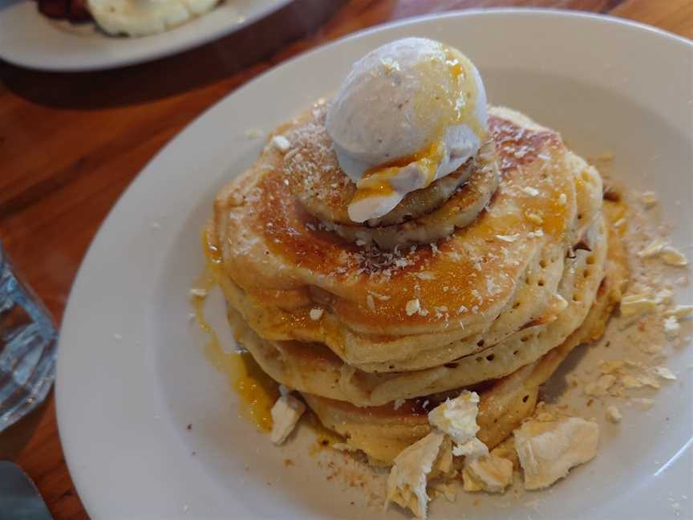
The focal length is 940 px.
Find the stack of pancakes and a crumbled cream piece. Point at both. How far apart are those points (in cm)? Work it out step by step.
Stack of pancakes: pixel (417, 280), depth ≈ 30.4 cm
Crumbled cream piece: pixel (554, 448), depth ≈ 30.7 cm
Difference across the image ≈ 7.1 cm
Depth difference = 30.7 - 30.4 = 0.3 cm
Straight-line distance = √(difference across the image² + depth difference²) = √(7.1² + 0.3²) = 7.1 cm
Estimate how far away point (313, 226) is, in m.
0.333
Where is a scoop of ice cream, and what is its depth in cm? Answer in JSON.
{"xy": [405, 121], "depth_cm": 29.4}
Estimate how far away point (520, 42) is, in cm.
40.4
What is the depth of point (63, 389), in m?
0.345
